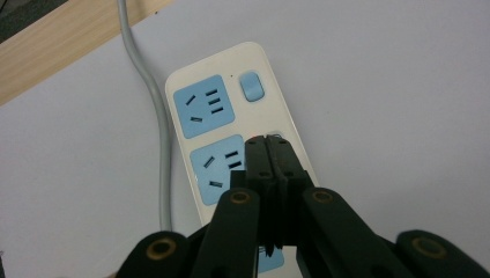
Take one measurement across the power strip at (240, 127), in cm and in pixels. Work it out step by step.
True span ~ 6.9 cm
Edge pixels: (181, 148), (288, 111)
Span in pixels = sqrt((288 - 181)**2 + (148 - 111)**2) = 113 px
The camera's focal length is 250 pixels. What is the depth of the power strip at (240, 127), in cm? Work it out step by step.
Depth = focal length * true span / span in pixels = 250 * 6.9 / 113 = 15.3 cm
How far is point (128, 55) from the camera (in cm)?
20.0
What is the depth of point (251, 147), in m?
0.107
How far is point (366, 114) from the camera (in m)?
0.168
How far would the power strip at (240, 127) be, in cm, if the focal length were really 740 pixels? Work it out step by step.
Depth = focal length * true span / span in pixels = 740 * 6.9 / 113 = 45.2 cm
